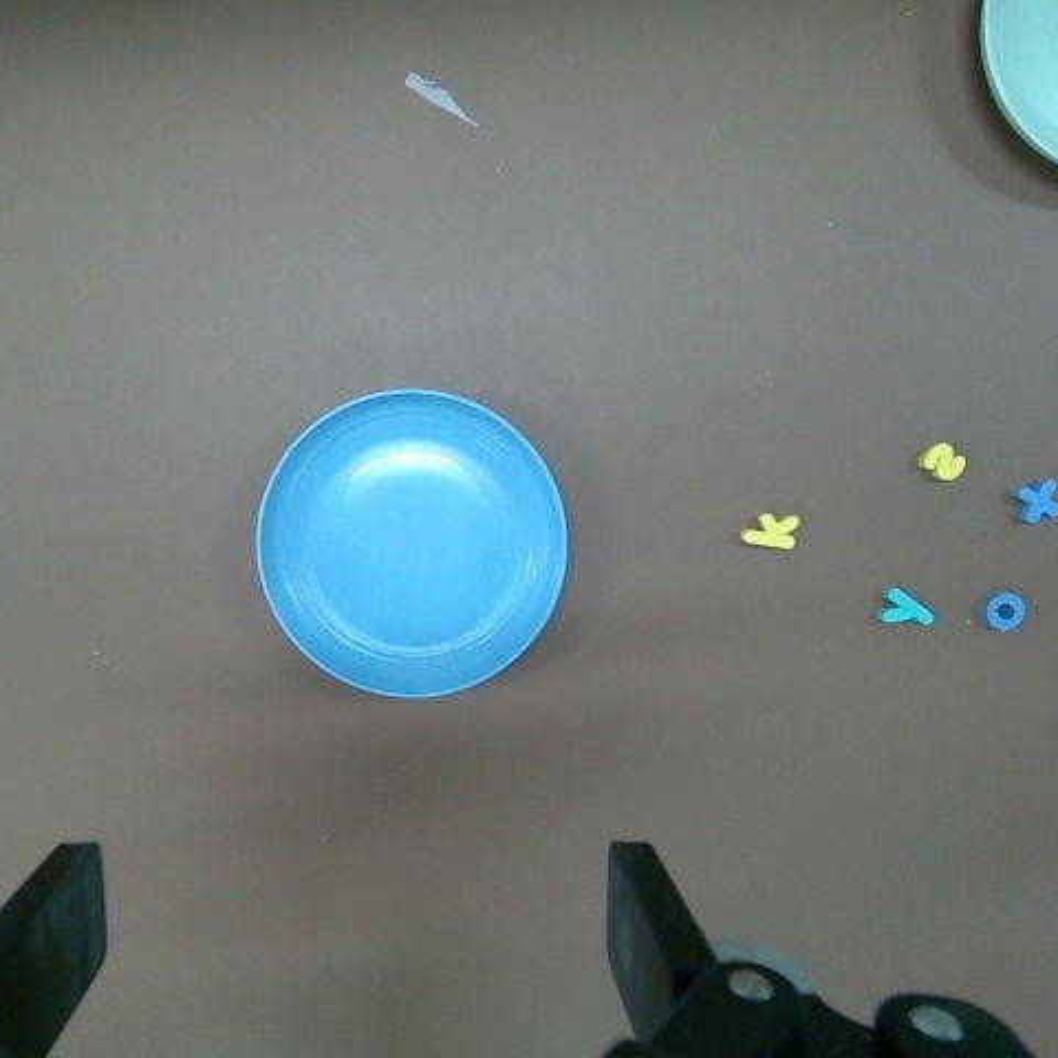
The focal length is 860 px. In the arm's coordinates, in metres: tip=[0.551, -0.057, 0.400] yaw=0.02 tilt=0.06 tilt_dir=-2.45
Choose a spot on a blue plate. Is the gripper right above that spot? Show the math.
Blue plate: pixel (413, 523)
Where the gripper would land: (425, 556)
Error right in the picture ≈ -0.008 m
Error up in the picture ≈ 0.022 m
Picture right, in the arm's axes = (cos(yaw), sin(yaw)) = (cos(0.02), sin(0.02)) = (1.000, 0.020)
Picture up, in the arm's axes = (-sin(yaw), cos(yaw)) = (-0.020, 1.000)
Move = error right × picture right + error up × picture up = -0.008 × (1.000, 0.020) + 0.022 × (-0.020, 1.000) = (-0.008, 0.022) m
New position = tip + move = (0.551, -0.057) + (-0.008, 0.022) = (0.543, -0.035) m
Distance to move = √((-0.008)² + 0.022²) = 0.023 m
Lined up (within 0.02 m)? 0.023 ≥ 0.02, so no
